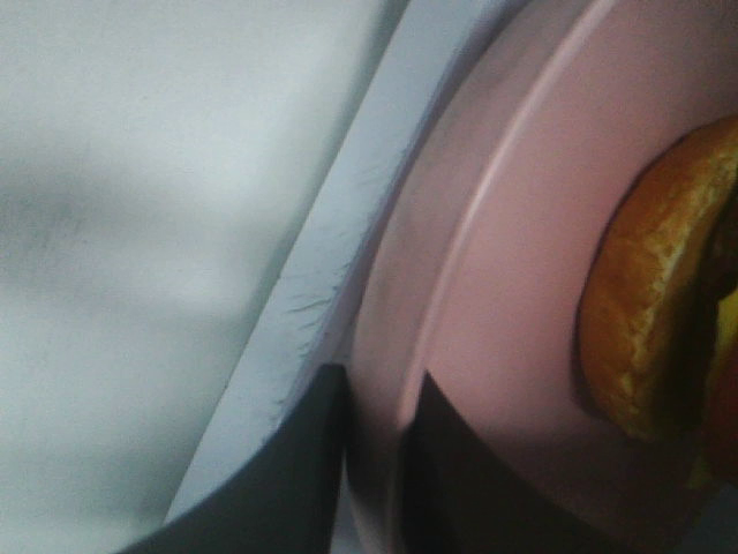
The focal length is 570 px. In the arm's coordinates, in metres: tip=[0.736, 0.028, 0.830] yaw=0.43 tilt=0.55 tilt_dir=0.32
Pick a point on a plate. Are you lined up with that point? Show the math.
Plate: at (506, 300)
Going straight down, the gripper lands at: (244, 274)
Gap right in the picture ≈ 0.047 m
Gap up in the picture ≈ 0.007 m (as if seen from straight overhead; perspective puts the point's pixel below the landing spot)
Picture right, in the arm's axes = (cos(yaw), sin(yaw)) = (cos(0.43), sin(0.43)) = (0.909, 0.417)
Picture up, in the arm's axes = (-sin(yaw), cos(yaw)) = (-0.417, 0.909)
Move = gap right × picture right + gap up × picture up = 0.047 × (0.909, 0.417) + 0.007 × (-0.417, 0.909) = (0.040, 0.026) m
Target = tip + move = (0.736, 0.028) + (0.040, 0.026) = (0.776, 0.054) m
Length of the move = √(0.040² + 0.026²) = 0.048 m
Lined up (within 0.02 m)? 0.048 ≥ 0.02, so no
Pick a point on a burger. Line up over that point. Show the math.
Burger: at (646, 300)
Going straight down, the gripper lands at: (244, 274)
Gap right in the picture ≈ 0.080 m
Gap up in the picture ≈ 0.006 m (as if seen from straight overhead; perspective puts the point's pixel below the landing spot)
Picture right, in the arm's axes = (cos(yaw), sin(yaw)) = (cos(0.43), sin(0.43)) = (0.909, 0.417)
Picture up, in the arm's axes = (-sin(yaw), cos(yaw)) = (-0.417, 0.909)
Move = gap right × picture right + gap up × picture up = 0.080 × (0.909, 0.417) + 0.006 × (-0.417, 0.909) = (0.070, 0.039) m
Target = tip + move = (0.736, 0.028) + (0.070, 0.039) = (0.806, 0.067) m
Length of the move = √(0.070² + 0.039²) = 0.080 m
Lined up to begin with (within 0.02 m)? 0.080 ≥ 0.02, so no
